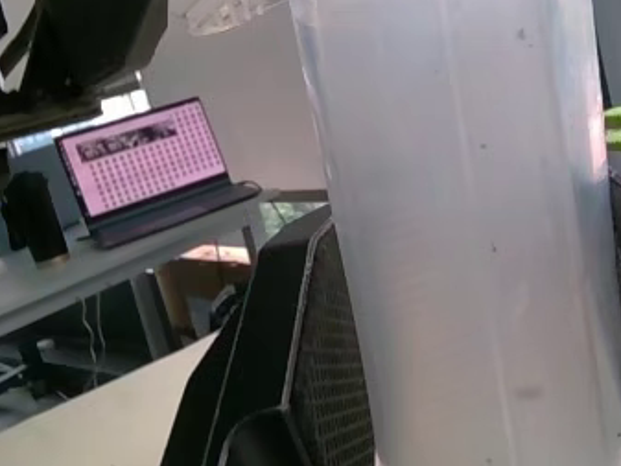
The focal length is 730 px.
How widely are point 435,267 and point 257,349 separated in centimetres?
2.0

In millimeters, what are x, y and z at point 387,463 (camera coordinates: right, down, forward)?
(10, 28, 91)

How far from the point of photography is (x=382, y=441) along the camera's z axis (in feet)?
0.296

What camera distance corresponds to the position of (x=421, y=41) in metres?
0.071

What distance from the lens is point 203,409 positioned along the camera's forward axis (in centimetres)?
6.8

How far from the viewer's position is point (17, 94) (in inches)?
6.85

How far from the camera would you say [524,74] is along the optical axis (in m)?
0.071

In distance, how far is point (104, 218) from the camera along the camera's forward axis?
122.7 centimetres

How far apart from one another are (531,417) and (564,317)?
1.2 centimetres

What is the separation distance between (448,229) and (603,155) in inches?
0.80

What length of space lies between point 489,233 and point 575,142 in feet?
0.044

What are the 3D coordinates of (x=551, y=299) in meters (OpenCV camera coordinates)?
(0.026, 0.007, 0.076)

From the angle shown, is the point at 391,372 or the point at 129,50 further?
the point at 129,50

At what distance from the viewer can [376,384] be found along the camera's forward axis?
3.46 inches

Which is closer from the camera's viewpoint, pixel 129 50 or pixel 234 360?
pixel 234 360

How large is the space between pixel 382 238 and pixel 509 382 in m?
0.021

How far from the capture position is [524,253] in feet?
0.246

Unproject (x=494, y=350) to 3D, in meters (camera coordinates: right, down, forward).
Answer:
(0.020, 0.013, 0.078)

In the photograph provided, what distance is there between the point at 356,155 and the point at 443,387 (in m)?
0.027

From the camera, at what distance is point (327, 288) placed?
0.287 feet
